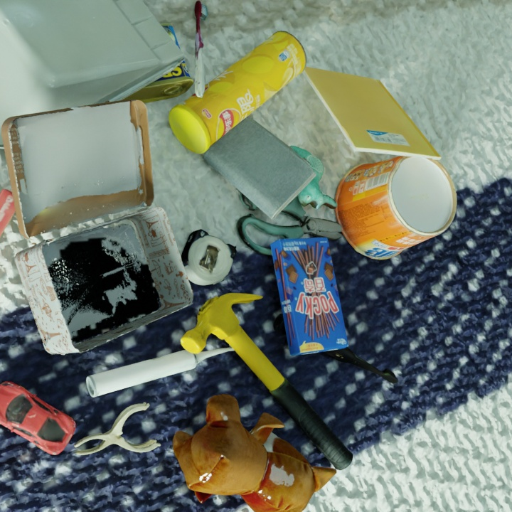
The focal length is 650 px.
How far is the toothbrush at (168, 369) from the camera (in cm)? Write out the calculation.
Opposite edges: (85, 388), (232, 348)
Actual size across the line of sight ≈ 19.2 cm
Size in the image = sqrt((232 - 85)^2 + (388 - 348)^2) = 152 px
Distance = focal length * actual size / size in the image = 650 * 19.2 / 152 = 82.1 cm
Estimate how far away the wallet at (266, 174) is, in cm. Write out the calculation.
Opposite edges: (225, 134), (295, 198)
Actual size across the line of sight ≈ 13.1 cm
Size in the image = sqrt((295 - 225)^2 + (198 - 134)^2) = 95 px
Distance = focal length * actual size / size in the image = 650 * 13.1 / 95 = 89.6 cm
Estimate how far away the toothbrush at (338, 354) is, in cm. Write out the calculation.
Opposite edges: (273, 320), (397, 382)
Actual size across the line of sight ≈ 19.6 cm
Size in the image = sqrt((397 - 273)^2 + (382 - 320)^2) = 139 px
Distance = focal length * actual size / size in the image = 650 * 19.6 / 139 = 91.7 cm
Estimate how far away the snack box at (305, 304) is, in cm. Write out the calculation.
Opposite edges: (299, 238), (320, 352)
Actual size across the line of sight ≈ 15.8 cm
Size in the image = sqrt((320 - 299)^2 + (352 - 238)^2) = 116 px
Distance = focal length * actual size / size in the image = 650 * 15.8 / 116 = 88.5 cm
